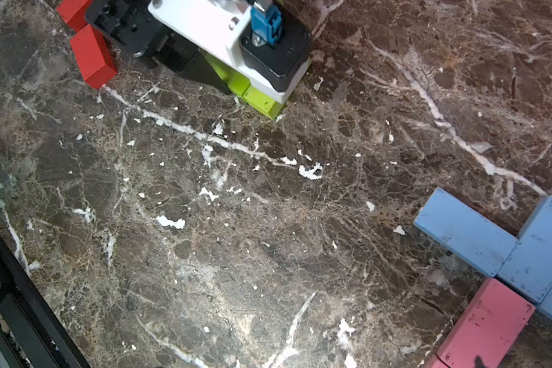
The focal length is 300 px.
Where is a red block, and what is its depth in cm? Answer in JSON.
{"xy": [96, 65], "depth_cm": 30.9}
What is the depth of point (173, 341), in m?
0.251
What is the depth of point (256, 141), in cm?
26.6
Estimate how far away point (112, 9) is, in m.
0.191
